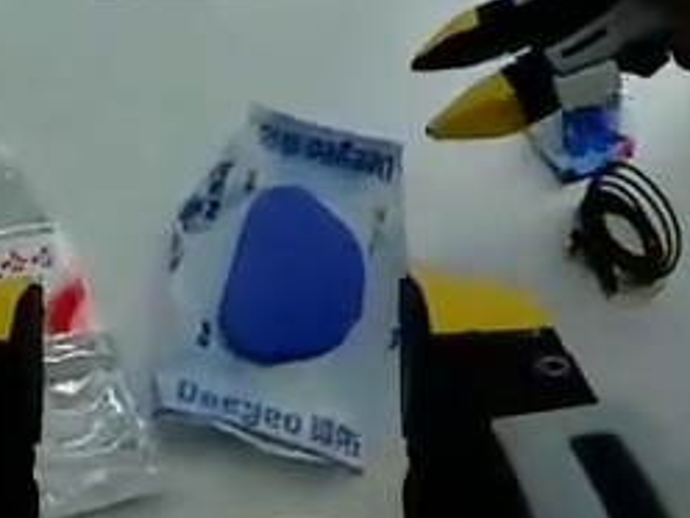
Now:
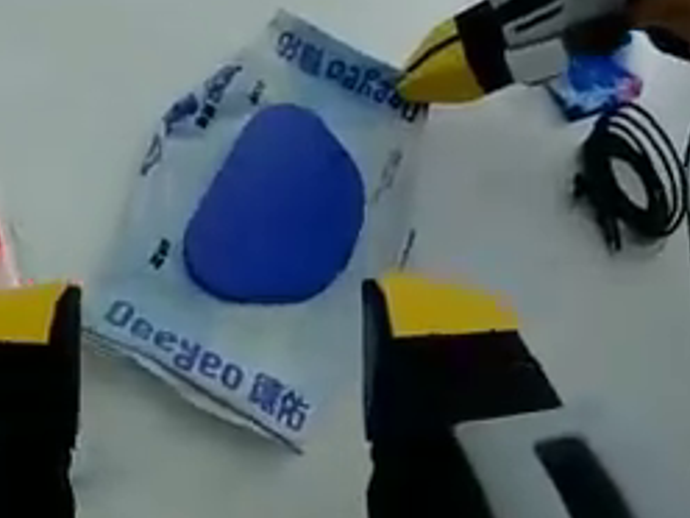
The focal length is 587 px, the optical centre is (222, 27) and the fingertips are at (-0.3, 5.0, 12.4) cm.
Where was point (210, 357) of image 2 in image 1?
[271, 411]
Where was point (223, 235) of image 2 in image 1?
[251, 306]
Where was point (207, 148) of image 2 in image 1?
[220, 237]
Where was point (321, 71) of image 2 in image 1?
[301, 152]
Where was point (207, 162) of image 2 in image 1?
[223, 249]
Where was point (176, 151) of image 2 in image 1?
[195, 245]
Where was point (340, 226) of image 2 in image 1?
[347, 284]
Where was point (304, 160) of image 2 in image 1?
[304, 231]
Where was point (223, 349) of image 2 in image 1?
[279, 403]
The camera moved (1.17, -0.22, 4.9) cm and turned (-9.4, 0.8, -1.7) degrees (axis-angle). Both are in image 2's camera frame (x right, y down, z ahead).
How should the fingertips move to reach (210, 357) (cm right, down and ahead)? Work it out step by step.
In image 1: (271, 411)
Lens distortion: too large to triangulate
Depth ≈ 20.0 cm
Right of the camera ≈ -0.4 cm
Down from the camera ≈ 12.7 cm
Offset = (right, down, depth) - fingertips = (-0.4, 12.7, 20.0) - (-0.3, 5.0, 12.4) = (-0.1, 7.7, 7.6) cm
Would the fingertips close on that exact spot? no
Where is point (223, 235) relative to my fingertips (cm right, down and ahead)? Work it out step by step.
In image 1: (251, 306)
Lens distortion: too large to triangulate
Depth ≈ 24.2 cm
Right of the camera ≈ 0.1 cm
Down from the camera ≈ 9.0 cm
Offset = (right, down, depth) - fingertips = (0.1, 9.0, 24.2) - (-0.3, 5.0, 12.4) = (0.4, 4.0, 11.8) cm
Would the fingertips close on that exact spot? no
